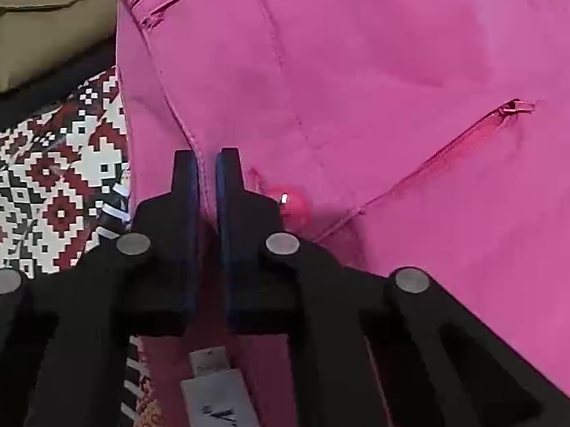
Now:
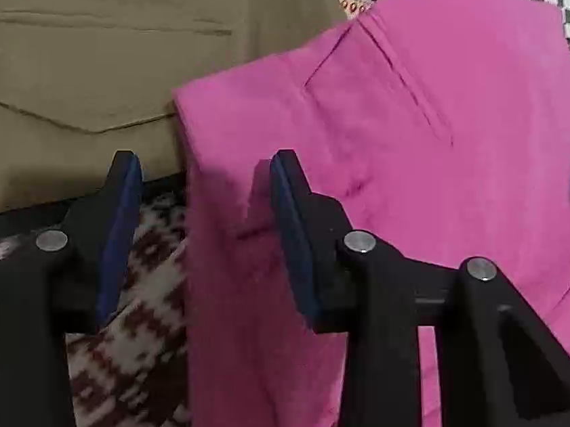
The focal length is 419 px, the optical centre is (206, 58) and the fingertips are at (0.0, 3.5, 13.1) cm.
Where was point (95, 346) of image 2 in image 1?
[68, 169]
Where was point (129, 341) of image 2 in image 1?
[93, 155]
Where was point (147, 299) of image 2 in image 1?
[108, 119]
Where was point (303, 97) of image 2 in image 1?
out of view
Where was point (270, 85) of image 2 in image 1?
out of view
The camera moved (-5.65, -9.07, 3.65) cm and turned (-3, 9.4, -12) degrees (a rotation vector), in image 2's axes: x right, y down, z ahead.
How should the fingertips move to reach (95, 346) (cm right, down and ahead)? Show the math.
Match in image 1: (68, 169)
Lens distortion: too large to triangulate
Depth ≈ 13.6 cm
Right of the camera ≈ -4.5 cm
Down from the camera ≈ 11.8 cm
Offset = (right, down, depth) − fingertips = (-4.5, 11.8, 13.6) − (0.0, 3.5, 13.1) = (-4.5, 8.3, 0.5) cm
Between the fingers? no
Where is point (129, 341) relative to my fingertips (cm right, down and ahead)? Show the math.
Match in image 1: (93, 155)
Lens distortion: too large to triangulate
Depth ≈ 13.6 cm
Right of the camera ≈ -3.1 cm
Down from the camera ≈ 11.3 cm
Offset = (right, down, depth) − fingertips = (-3.1, 11.3, 13.6) − (0.0, 3.5, 13.1) = (-3.1, 7.8, 0.5) cm
Between the fingers? no
